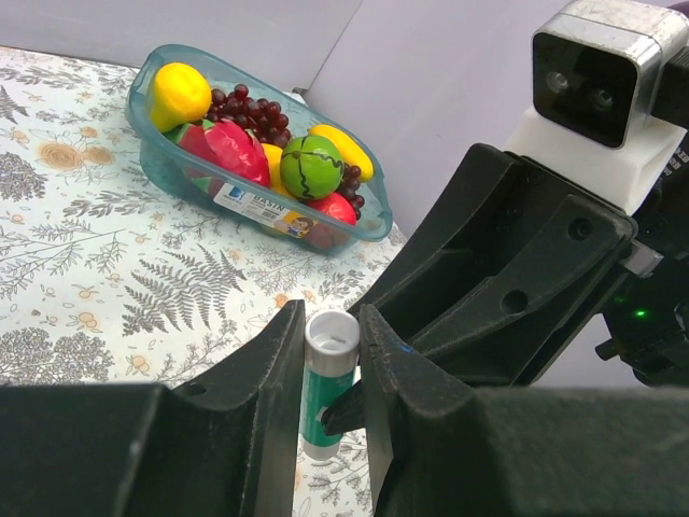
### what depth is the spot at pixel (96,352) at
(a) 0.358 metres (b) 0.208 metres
a

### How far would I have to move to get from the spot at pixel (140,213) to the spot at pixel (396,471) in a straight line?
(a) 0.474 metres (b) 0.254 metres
a

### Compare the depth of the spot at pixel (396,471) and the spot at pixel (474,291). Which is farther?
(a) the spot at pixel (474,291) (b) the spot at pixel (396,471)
a

